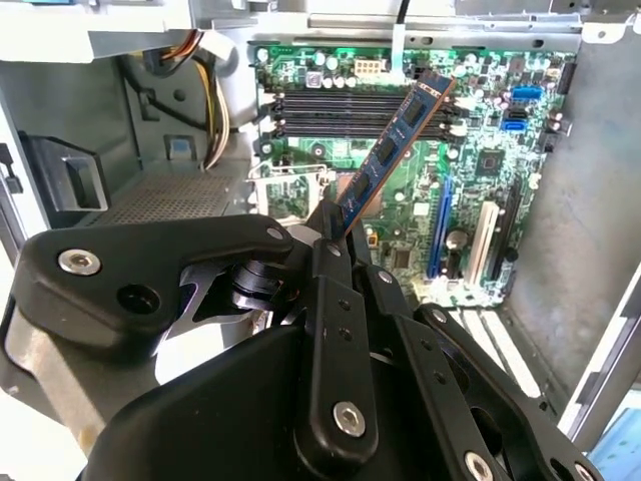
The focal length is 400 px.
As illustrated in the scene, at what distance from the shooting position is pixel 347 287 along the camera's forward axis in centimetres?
10.1

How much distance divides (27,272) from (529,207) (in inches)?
15.26

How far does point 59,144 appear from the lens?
0.19m

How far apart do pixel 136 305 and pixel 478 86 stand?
0.31 meters

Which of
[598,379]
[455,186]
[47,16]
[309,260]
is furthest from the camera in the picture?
[455,186]

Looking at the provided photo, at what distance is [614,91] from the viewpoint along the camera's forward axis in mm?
264

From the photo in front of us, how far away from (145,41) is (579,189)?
31.3cm

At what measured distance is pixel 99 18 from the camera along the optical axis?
0.16 metres

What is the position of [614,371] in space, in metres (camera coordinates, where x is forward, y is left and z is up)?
(0.241, -0.181, -0.081)

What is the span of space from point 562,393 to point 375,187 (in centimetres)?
28.4

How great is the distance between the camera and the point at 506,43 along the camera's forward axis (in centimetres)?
30.0

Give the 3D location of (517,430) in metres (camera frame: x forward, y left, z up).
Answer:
(0.085, -0.043, -0.042)

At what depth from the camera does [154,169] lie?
0.33m

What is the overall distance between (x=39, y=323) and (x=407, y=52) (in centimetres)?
29.9

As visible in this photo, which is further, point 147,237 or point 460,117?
point 460,117

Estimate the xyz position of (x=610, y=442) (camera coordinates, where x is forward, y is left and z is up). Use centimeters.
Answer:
(48.0, -35.6, -24.8)

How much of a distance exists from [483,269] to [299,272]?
1.067 feet

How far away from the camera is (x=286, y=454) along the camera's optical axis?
6.0cm

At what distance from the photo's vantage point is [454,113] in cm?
30.5

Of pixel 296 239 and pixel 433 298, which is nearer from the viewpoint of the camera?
pixel 296 239

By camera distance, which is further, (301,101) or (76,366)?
(301,101)

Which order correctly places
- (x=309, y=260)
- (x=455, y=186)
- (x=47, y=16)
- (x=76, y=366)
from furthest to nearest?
(x=455, y=186)
(x=47, y=16)
(x=309, y=260)
(x=76, y=366)

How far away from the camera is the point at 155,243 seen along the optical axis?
83 millimetres
